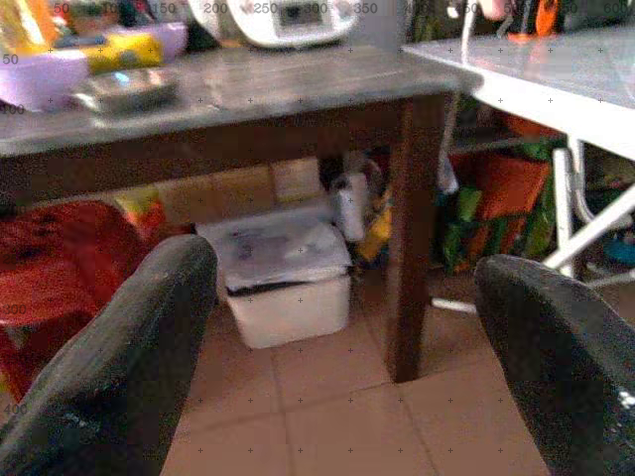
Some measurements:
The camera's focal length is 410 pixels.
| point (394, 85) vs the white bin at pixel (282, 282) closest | point (394, 85) |
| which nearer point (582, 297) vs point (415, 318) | point (582, 297) |
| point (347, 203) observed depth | 108.6 centimeters |
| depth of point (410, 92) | 55.3 centimeters |
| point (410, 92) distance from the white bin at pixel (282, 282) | 55.0 centimeters |
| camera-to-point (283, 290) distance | 97.0 centimeters |
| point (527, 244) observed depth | 120.2 centimeters |
